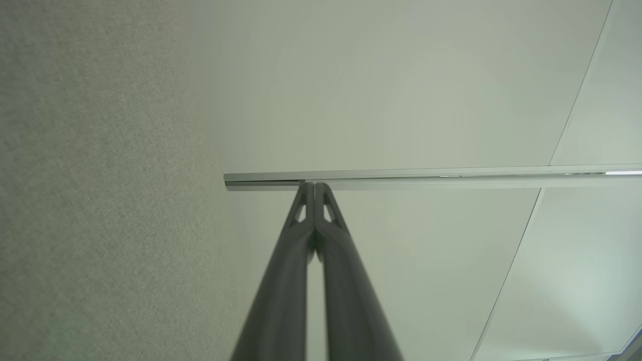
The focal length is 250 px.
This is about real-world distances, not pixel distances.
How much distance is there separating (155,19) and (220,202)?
0.814 ft

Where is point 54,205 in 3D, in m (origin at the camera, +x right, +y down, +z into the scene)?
(-0.159, 0.021, 0.137)

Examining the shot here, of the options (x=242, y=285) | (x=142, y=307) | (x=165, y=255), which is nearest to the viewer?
(x=142, y=307)

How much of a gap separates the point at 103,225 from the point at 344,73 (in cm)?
50.1

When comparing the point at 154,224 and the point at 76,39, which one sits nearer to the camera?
the point at 76,39

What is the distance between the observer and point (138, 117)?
0.688 ft

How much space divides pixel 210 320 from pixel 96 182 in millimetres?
245

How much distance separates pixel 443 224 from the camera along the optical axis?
27.91 inches

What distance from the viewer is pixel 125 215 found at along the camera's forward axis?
191mm

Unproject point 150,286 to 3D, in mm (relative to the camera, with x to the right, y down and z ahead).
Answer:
(-153, 103, 213)

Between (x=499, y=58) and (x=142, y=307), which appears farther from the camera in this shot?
(x=499, y=58)

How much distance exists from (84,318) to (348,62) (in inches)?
21.88

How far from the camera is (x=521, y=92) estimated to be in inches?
21.51

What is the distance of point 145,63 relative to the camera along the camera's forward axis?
8.72 inches

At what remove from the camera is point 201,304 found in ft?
0.976

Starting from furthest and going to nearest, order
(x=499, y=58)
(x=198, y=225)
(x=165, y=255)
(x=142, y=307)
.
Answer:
(x=499, y=58) > (x=198, y=225) > (x=165, y=255) > (x=142, y=307)

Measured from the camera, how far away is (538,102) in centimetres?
55.6

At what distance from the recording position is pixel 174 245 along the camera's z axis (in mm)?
250

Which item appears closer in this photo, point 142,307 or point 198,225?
point 142,307

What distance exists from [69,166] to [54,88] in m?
0.048

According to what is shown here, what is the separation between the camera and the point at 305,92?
56.6 centimetres

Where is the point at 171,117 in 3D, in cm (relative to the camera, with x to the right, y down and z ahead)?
(-16.2, -5.8, 26.0)

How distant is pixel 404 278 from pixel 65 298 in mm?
806
